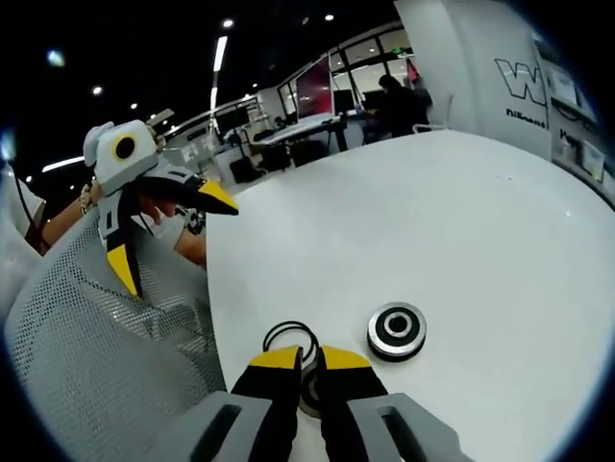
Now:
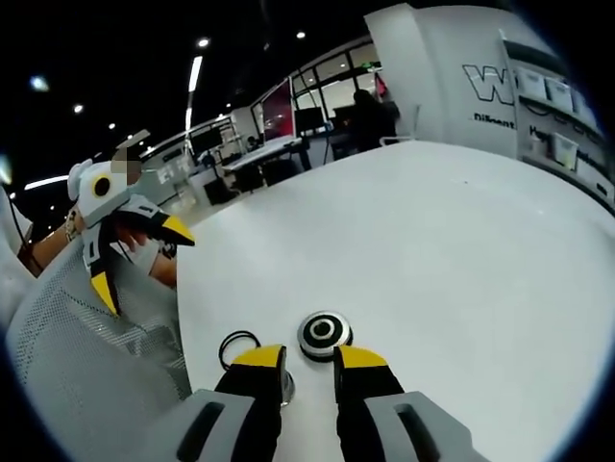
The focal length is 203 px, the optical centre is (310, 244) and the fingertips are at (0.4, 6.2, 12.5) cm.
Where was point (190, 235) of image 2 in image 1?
[233, 202]
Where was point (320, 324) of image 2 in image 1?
[395, 318]
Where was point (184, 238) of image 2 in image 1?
[225, 205]
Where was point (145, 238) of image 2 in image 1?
[173, 208]
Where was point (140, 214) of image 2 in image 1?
[171, 179]
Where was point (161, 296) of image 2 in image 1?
[189, 274]
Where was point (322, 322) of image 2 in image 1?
[398, 316]
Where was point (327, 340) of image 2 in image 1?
[403, 337]
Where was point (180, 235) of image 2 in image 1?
[220, 202]
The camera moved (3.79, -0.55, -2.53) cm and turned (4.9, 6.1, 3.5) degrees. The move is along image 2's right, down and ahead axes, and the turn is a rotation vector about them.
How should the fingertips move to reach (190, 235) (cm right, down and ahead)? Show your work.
Match in image 1: (233, 202)
Lens distortion: too large to triangulate
Estimated depth ≈ 20.1 cm
Right of the camera ≈ -13.4 cm
Down from the camera ≈ -1.0 cm
Offset = (right, down, depth) - fingertips = (-13.4, -1.0, 20.1) - (0.4, 6.2, 12.5) = (-13.8, -7.2, 7.6) cm
Between the fingers? no
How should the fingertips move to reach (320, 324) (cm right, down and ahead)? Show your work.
Match in image 1: (395, 318)
Lens distortion: too large to triangulate
Estimated depth ≈ 15.2 cm
Right of the camera ≈ 0.8 cm
Down from the camera ≈ 6.3 cm
Offset = (right, down, depth) - fingertips = (0.8, 6.3, 15.2) - (0.4, 6.2, 12.5) = (0.4, 0.1, 2.7) cm
Between the fingers? no
